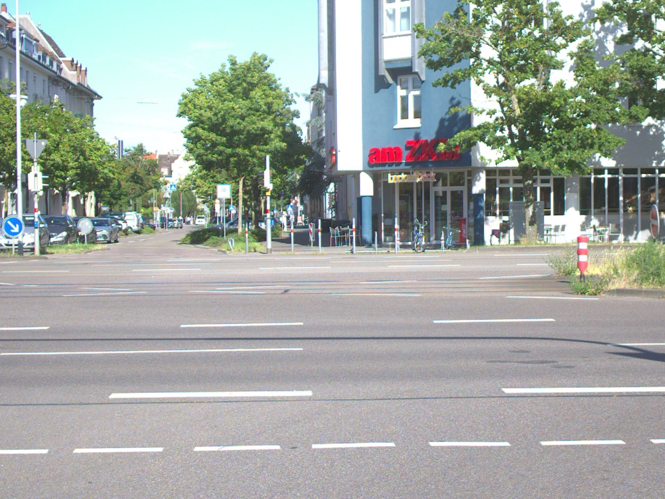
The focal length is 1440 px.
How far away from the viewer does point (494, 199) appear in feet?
182

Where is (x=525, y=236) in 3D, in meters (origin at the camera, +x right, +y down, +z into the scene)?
(6.33, -0.42, 47.16)

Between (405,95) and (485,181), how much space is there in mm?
4634

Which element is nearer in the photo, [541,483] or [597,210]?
[541,483]

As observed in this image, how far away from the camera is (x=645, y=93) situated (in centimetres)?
5099

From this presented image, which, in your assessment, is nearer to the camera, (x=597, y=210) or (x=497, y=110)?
(x=497, y=110)

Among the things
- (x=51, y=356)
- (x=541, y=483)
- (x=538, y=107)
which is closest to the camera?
(x=541, y=483)

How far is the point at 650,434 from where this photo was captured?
9302mm

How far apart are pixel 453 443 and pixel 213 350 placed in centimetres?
587

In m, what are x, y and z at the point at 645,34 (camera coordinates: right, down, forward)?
(11.50, -7.85, 52.81)

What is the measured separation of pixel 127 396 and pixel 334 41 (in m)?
48.8

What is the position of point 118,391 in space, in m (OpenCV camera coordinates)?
(-1.69, 1.12, 11.41)

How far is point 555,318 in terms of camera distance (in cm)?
1775

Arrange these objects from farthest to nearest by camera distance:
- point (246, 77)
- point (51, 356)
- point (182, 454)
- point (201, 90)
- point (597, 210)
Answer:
point (201, 90) → point (246, 77) → point (597, 210) → point (51, 356) → point (182, 454)

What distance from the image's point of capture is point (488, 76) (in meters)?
45.7

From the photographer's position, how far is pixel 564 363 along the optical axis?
1302cm

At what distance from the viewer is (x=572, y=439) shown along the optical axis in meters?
9.06

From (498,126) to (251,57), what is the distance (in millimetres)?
26285

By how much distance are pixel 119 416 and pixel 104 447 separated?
1.25 m

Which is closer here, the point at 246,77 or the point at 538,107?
the point at 538,107

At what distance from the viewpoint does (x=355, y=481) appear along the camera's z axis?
7.85m

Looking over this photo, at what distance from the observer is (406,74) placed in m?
56.0

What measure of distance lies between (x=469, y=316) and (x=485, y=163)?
36.3 meters
